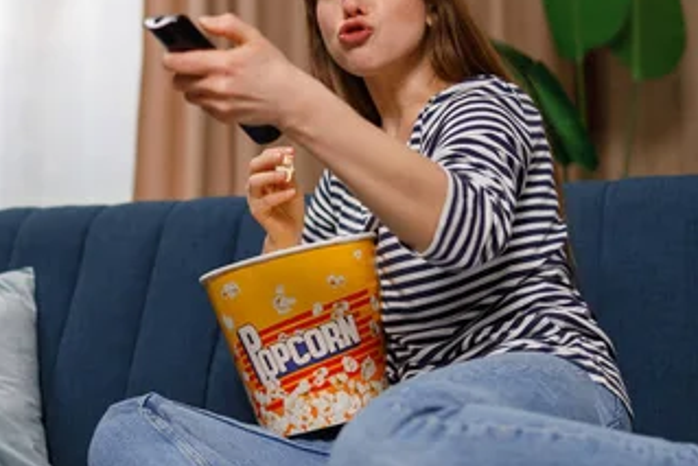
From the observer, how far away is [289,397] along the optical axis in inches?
61.5

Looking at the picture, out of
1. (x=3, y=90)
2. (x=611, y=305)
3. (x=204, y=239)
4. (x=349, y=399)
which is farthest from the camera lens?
(x=3, y=90)

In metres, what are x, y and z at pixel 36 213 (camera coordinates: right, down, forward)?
(-0.53, -0.03, 2.45)

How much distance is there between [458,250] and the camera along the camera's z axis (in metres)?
1.32

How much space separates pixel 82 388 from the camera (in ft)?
7.22

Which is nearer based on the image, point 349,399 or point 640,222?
point 349,399

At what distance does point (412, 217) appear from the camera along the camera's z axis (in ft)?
4.26

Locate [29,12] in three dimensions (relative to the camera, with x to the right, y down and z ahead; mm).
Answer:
(-692, -479, 3122)

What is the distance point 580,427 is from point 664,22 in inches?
100

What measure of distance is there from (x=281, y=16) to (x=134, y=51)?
0.39m

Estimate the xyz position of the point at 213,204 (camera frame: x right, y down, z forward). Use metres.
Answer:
(-0.21, -0.04, 2.26)

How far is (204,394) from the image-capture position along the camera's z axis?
211 cm

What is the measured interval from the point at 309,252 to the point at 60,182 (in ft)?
5.66

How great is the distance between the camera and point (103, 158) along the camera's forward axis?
3.19m

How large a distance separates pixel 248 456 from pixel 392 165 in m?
0.42

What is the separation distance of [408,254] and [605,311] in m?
0.44

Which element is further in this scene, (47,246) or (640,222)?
(47,246)

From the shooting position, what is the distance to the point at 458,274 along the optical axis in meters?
1.52

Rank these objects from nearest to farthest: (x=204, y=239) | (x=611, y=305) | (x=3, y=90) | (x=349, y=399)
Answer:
(x=349, y=399) < (x=611, y=305) < (x=204, y=239) < (x=3, y=90)

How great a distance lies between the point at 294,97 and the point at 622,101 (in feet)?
8.96

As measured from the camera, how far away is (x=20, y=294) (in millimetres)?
2266

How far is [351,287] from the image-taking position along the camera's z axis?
1547 millimetres

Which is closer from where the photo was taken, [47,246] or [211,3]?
[47,246]
